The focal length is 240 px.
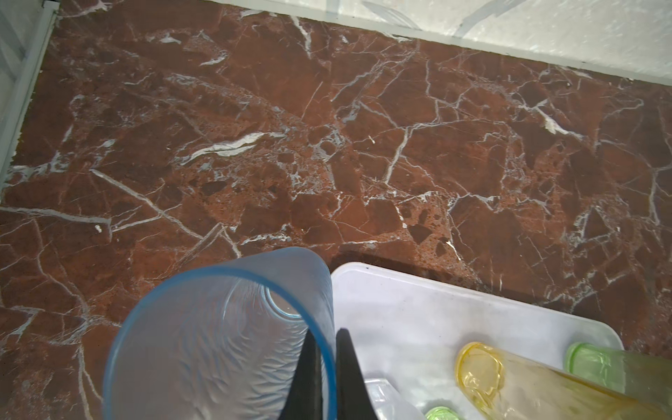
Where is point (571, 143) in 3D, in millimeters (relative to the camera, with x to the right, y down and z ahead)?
(355, -91, 352)

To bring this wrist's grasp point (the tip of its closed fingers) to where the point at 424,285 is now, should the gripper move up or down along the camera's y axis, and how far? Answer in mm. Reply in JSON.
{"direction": "down", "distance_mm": 36}

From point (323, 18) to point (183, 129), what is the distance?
243 millimetres

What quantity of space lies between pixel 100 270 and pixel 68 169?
0.11 meters

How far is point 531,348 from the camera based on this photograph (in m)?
0.29

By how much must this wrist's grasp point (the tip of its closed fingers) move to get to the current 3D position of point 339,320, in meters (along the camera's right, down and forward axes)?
(0.006, 0.067, 0.168)

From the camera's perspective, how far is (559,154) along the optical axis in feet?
1.14

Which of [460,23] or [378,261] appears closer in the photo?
[378,261]

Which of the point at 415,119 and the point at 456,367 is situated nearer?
the point at 456,367

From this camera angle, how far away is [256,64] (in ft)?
1.01

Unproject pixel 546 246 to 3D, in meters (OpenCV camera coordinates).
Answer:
(0.286, 0.047, 0.318)

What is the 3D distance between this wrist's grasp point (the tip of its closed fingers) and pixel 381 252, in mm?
200

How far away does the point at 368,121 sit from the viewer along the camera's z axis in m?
0.31

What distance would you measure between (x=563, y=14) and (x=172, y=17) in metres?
0.54

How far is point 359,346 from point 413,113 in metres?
0.28

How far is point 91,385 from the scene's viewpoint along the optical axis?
228 mm

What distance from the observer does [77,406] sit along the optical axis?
8.82 inches

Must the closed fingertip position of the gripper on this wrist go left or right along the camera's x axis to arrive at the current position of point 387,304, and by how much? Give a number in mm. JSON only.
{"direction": "right", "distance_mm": 62}

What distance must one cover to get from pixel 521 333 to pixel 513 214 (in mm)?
140

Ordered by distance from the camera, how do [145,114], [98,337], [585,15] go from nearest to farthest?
[98,337] → [145,114] → [585,15]

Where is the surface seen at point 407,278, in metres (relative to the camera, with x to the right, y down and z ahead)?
(0.087, 0.077, 0.278)

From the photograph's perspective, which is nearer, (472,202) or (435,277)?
(435,277)

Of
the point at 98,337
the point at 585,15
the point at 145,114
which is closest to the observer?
the point at 98,337

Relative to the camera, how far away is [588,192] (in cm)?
34.2

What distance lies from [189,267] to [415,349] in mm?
266

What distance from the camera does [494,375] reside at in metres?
0.26

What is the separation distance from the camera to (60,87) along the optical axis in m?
0.27
